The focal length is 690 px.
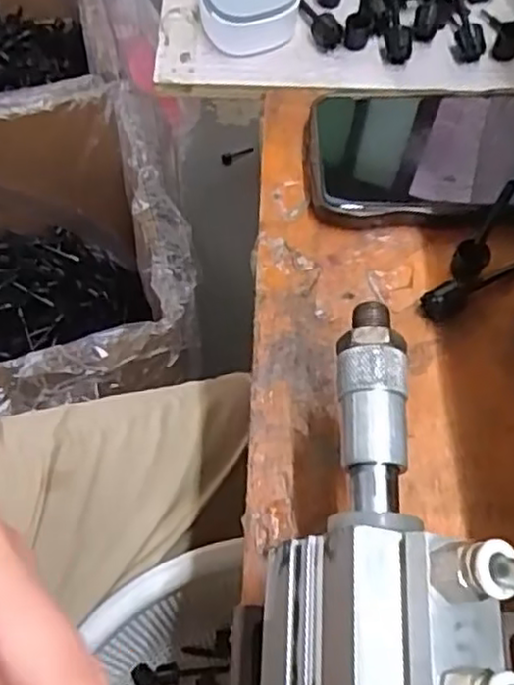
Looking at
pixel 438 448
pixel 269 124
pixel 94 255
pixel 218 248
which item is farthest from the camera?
pixel 218 248

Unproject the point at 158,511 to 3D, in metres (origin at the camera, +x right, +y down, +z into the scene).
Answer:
(-0.066, 0.110, 0.450)

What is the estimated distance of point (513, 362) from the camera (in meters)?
0.325

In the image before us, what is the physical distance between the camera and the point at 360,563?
194mm

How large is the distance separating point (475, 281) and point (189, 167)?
1.034 metres

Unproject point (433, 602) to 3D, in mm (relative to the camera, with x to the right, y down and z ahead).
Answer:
(46, 69, 190)

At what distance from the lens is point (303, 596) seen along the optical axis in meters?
0.212

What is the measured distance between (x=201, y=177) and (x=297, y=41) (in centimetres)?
91.8

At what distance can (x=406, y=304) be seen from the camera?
0.335 metres

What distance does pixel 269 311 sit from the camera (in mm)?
333

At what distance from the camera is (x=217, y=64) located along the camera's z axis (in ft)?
1.319

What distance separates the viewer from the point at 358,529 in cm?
19.4

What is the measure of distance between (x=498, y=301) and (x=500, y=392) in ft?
0.148

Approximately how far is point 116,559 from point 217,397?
13.1 cm

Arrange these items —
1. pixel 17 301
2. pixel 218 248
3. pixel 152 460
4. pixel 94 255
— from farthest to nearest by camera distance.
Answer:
pixel 218 248, pixel 94 255, pixel 17 301, pixel 152 460

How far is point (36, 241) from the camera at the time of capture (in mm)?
874

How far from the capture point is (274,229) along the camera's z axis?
0.354 metres

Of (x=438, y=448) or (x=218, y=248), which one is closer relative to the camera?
(x=438, y=448)

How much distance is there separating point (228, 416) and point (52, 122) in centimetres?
43.3

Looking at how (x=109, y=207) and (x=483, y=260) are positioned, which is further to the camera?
(x=109, y=207)

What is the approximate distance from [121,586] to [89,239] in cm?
57.9

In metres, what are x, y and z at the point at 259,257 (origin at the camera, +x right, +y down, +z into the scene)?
(0.000, -0.043, 0.348)

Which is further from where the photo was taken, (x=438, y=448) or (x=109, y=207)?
(x=109, y=207)
